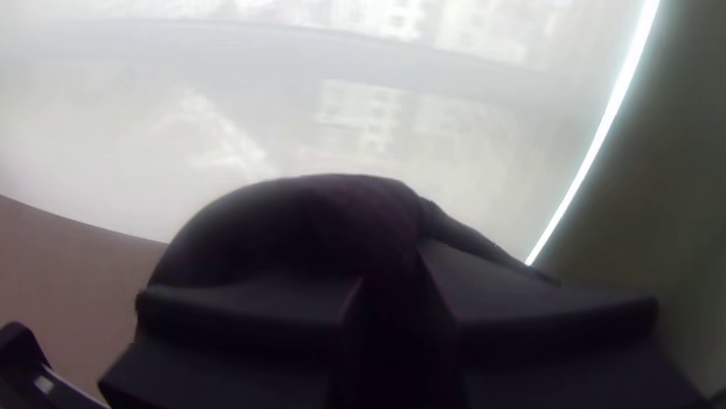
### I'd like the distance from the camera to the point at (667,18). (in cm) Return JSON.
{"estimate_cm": 33.7}

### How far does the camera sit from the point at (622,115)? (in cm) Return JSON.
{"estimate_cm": 46.6}

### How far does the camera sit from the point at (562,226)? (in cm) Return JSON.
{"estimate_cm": 62.8}

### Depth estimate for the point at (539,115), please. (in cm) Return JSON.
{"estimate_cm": 49.3}

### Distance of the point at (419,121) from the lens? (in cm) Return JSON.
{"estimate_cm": 50.3}

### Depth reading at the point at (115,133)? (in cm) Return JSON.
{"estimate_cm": 51.2}

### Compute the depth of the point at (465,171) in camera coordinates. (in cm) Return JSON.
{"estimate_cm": 55.7}

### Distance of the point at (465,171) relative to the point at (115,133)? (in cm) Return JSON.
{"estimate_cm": 62.9}

